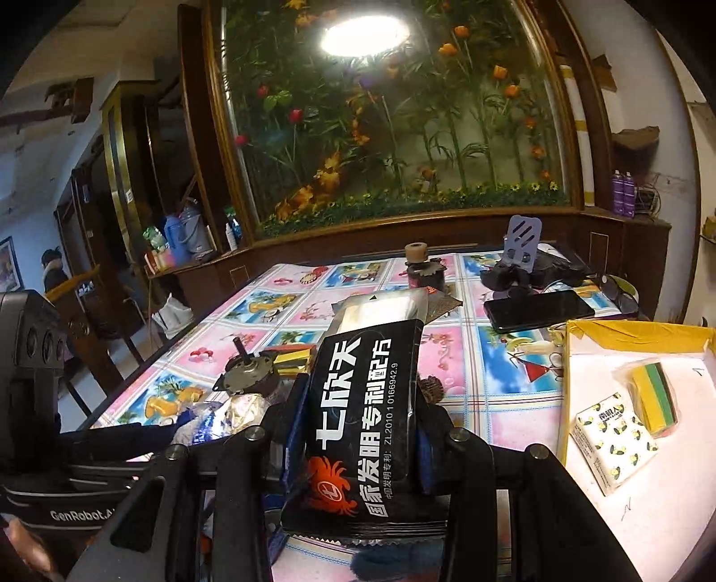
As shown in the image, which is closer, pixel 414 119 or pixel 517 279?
pixel 517 279

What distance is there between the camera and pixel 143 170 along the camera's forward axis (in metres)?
1.559

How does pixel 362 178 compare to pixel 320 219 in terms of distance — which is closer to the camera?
pixel 362 178

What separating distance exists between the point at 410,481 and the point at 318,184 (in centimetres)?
141.9

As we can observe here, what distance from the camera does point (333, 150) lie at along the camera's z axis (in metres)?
1.204

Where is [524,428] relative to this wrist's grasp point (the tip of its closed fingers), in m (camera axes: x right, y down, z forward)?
(0.144, 0.063, 0.054)

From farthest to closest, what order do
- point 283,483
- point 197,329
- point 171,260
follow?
point 171,260 > point 197,329 > point 283,483

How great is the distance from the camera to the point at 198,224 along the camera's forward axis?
1507 millimetres

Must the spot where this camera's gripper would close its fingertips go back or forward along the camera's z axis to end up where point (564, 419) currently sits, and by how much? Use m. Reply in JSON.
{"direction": "forward", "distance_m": 0.022}

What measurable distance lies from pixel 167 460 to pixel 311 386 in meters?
0.063

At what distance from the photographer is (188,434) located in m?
0.141

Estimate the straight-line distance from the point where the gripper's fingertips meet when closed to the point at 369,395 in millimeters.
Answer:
40

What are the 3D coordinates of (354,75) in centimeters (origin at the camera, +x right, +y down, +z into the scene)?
(0.8, -112.7, 97.1)

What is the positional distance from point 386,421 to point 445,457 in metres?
0.022

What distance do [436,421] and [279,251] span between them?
1.488 meters

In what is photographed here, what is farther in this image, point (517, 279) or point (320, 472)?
point (517, 279)

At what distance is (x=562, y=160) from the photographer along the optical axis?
2.947 ft

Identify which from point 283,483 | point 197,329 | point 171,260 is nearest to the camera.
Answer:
point 283,483

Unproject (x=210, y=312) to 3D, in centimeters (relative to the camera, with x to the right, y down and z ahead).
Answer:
(-31.2, 0.7, 54.8)

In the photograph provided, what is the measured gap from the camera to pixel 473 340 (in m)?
0.308

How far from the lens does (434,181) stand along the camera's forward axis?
1181 millimetres

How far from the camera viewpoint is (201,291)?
5.163 feet

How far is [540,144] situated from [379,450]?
150.1 cm

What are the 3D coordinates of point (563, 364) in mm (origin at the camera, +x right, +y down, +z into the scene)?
(224, 59, 225)

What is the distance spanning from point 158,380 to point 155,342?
2.004m

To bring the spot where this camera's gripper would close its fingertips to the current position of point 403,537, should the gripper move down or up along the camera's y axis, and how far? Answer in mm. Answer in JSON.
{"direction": "down", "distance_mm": 39}

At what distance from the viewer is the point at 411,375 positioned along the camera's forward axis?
0.285 ft
